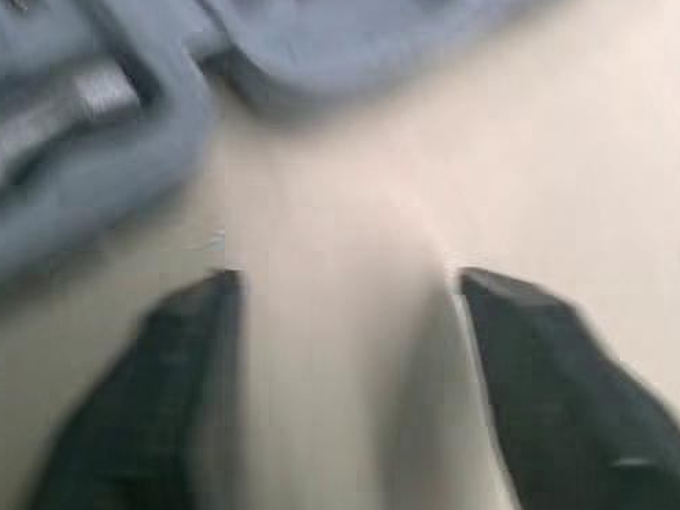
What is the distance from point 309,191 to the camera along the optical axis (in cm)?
10.9

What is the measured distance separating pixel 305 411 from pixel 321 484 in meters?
0.012

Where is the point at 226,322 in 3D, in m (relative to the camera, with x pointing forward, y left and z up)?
(0.088, 0.019, -0.011)

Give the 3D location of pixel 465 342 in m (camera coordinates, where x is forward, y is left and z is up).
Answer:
(0.106, -0.024, -0.017)

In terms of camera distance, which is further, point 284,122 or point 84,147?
point 284,122

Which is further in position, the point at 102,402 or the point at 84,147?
the point at 84,147

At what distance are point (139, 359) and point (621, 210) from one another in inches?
4.32

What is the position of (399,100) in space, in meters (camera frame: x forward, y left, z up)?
(0.120, -0.013, 0.035)

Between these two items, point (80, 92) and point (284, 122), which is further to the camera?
point (284, 122)

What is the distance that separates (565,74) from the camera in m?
0.134

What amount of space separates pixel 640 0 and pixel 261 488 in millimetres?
158

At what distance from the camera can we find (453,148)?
120 millimetres

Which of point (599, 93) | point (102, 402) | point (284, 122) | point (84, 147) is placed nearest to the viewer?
point (102, 402)

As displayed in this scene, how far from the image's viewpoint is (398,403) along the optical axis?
100 mm

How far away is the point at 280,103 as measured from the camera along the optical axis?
108 millimetres

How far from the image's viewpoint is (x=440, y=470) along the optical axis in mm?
97

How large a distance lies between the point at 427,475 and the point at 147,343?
0.177ft

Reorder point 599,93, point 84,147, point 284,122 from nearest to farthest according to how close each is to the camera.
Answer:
1. point 84,147
2. point 284,122
3. point 599,93

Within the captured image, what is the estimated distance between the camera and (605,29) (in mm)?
142

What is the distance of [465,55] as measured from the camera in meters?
0.129

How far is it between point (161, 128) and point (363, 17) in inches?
2.08

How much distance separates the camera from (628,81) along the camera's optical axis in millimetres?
138

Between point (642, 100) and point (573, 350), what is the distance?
0.314 ft
